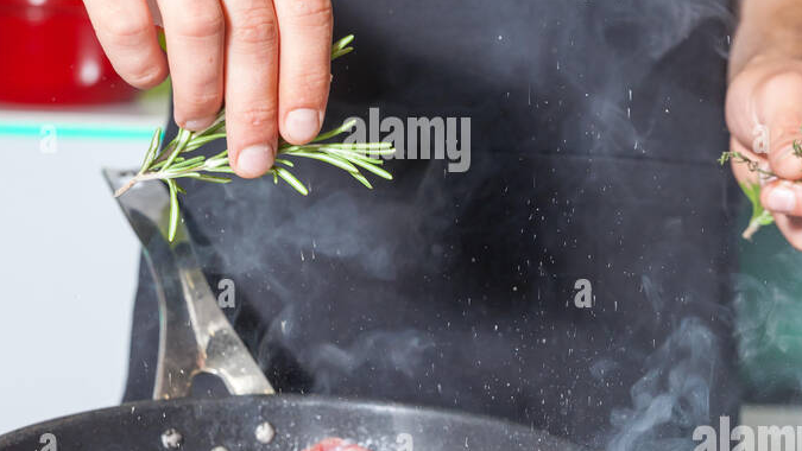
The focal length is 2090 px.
### Checking: how far is the rosemary sprig at column 219, row 165 from my camera right now? No need to be exact. Use a full sentence.
The distance from the camera to the rosemary sprig at column 219, row 165 is 825mm.

### What's farther from the viewpoint: the point at column 421, row 347 or the red pot? Use a full sentence.
Looking at the point at column 421, row 347 and the red pot, the one further back is the red pot.

### Say the depth of the point at column 346, row 266. No need to be exact. Use a full sentence.
From where the picture was taken, the point at column 346, row 266 is about 1003mm away.

### What's the depth to the point at column 251, row 293? No need to be exact. Use a full sentence.
The distance from the camera to the point at column 251, row 293 is 992mm.

### Less than 600mm between the lens and the point at column 468, row 180? Reply YES or NO.
NO

### What's the straight distance from the point at column 468, row 180 over to the red pot at column 27, row 48? No need to be exact. Use a full sentence.
Measured point to point, the point at column 468, row 180 and the red pot at column 27, row 48 are 488mm apart.

### The point at column 421, row 347 to the rosemary sprig at column 219, row 165, how far? No need to be exact. Use a full sentence.
Measured in 3D, the distance from the point at column 421, row 347 to the rosemary sprig at column 219, row 165 is 213mm.

